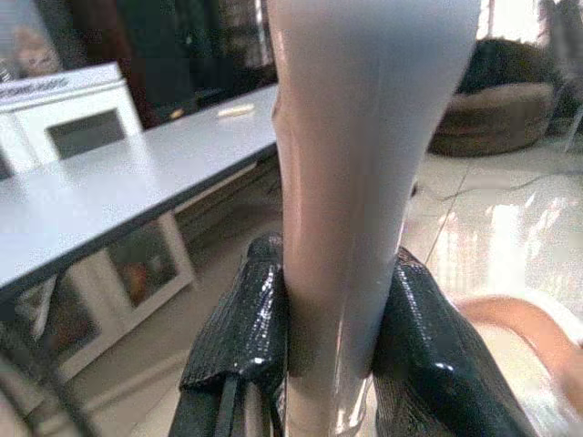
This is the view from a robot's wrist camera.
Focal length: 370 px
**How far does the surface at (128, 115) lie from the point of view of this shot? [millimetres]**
Roughly 1107mm

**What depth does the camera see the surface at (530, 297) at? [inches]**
Roughly 19.9in

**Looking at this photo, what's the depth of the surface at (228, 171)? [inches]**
Roughly 25.5in

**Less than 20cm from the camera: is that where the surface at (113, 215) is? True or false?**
False

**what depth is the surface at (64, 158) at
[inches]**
Roughly 38.3in

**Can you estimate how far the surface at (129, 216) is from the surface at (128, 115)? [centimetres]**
Roughly 71.8cm

